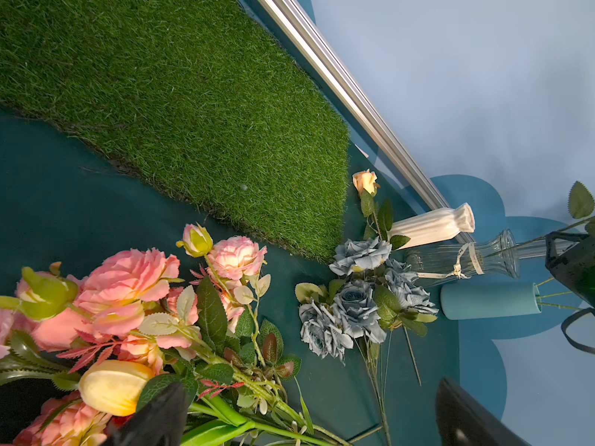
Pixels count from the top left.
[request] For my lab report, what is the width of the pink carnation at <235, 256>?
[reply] 0.052 m
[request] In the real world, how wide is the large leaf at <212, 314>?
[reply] 0.024 m
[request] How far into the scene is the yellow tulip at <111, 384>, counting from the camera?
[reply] 0.173 m
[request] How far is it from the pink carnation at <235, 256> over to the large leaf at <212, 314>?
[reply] 0.056 m
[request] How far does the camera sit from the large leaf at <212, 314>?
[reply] 0.232 m
